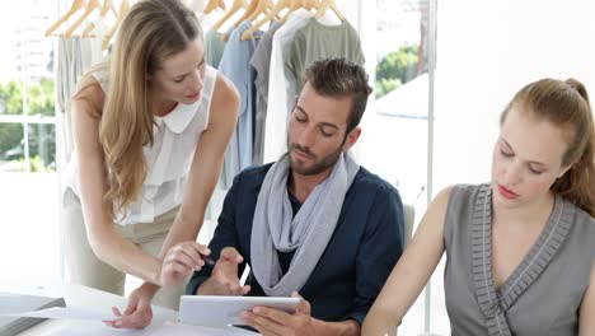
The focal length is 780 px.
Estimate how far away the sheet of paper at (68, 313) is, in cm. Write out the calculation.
Opposite edges: (11, 313), (116, 318)
True span ≈ 20.6 cm
Span in the image = √((116 − 11)² + (318 − 313)²) = 105 px
Depth = focal length × true span / span in the image = 780 × 20.6 / 105 = 153.0 cm
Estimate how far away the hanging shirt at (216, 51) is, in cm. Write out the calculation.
Opposite edges: (214, 30), (214, 68)
True span ≈ 13.4 cm
Span in the image = 68 − 30 = 38 px
Depth = focal length × true span / span in the image = 780 × 13.4 / 38 = 275.1 cm
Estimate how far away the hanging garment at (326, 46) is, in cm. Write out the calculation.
Opposite edges: (284, 67), (358, 36)
True span ≈ 27.7 cm
Span in the image = √((358 − 284)² + (67 − 36)²) = 80 px
Depth = focal length × true span / span in the image = 780 × 27.7 / 80 = 270.1 cm
